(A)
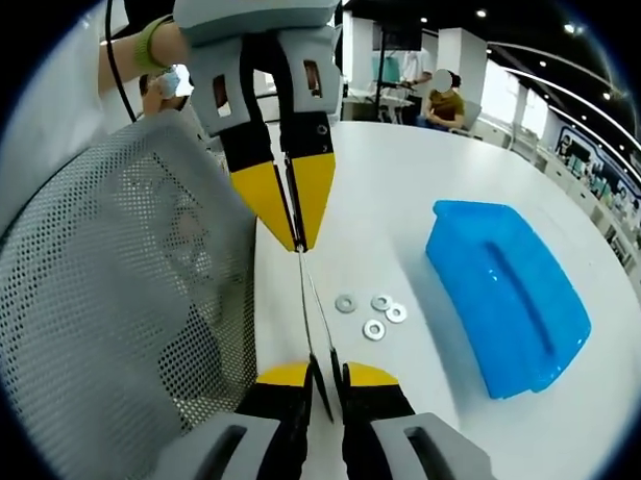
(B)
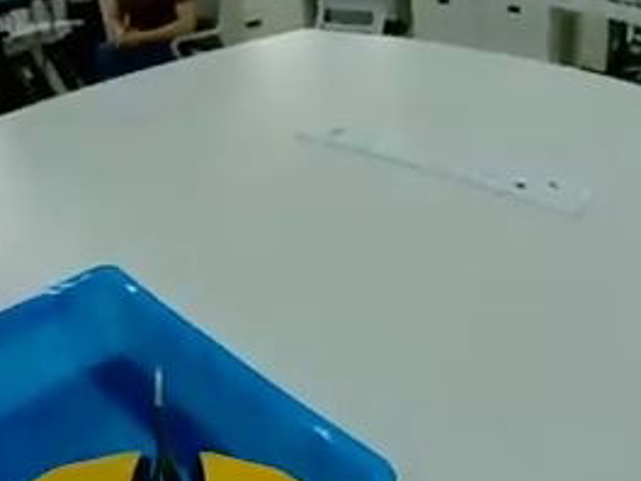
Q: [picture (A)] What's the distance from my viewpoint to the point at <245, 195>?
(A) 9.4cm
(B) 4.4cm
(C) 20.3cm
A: (A)
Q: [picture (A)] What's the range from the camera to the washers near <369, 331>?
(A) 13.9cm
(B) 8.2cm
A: (A)
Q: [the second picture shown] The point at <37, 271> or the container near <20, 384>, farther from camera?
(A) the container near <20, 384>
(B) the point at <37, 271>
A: (B)
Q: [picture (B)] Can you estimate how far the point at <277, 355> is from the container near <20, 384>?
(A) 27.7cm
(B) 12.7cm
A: (B)
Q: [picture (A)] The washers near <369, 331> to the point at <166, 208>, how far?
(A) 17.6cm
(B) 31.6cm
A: (A)
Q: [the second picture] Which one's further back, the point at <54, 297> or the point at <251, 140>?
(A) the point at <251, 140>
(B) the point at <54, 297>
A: (A)
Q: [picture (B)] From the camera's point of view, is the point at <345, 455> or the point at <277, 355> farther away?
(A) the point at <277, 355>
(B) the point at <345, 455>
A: (A)
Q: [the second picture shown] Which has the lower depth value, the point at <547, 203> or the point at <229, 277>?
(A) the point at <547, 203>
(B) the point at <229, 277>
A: (B)
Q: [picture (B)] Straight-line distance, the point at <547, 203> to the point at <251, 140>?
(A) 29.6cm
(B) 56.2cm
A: (A)
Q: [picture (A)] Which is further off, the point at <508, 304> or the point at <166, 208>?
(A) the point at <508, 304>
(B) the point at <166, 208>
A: (B)
